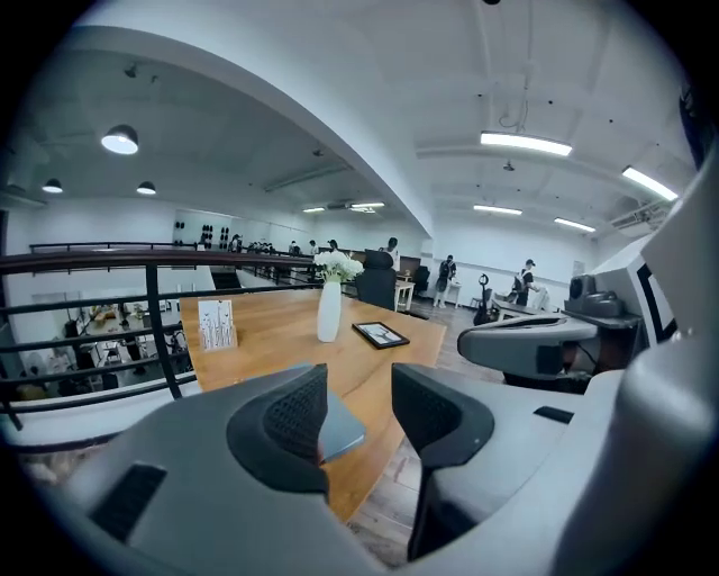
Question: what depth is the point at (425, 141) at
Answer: 2.48m

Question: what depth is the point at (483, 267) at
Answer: 5.04m

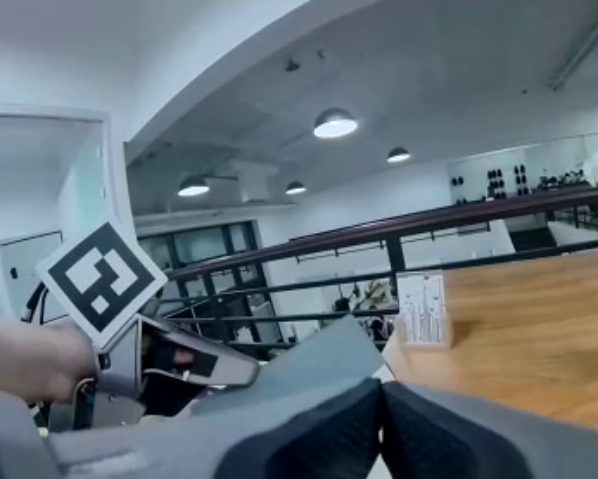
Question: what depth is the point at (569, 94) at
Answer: 3.13m

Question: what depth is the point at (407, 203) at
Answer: 5.72m

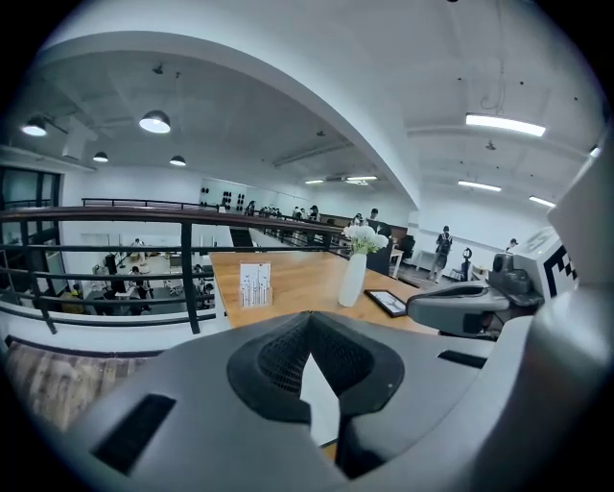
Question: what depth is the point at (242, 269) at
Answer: 0.39m

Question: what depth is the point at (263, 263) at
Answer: 0.43m

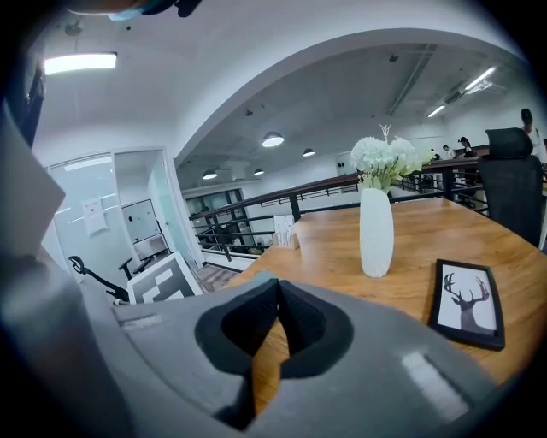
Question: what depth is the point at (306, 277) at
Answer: 0.33m

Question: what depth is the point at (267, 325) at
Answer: 0.08m

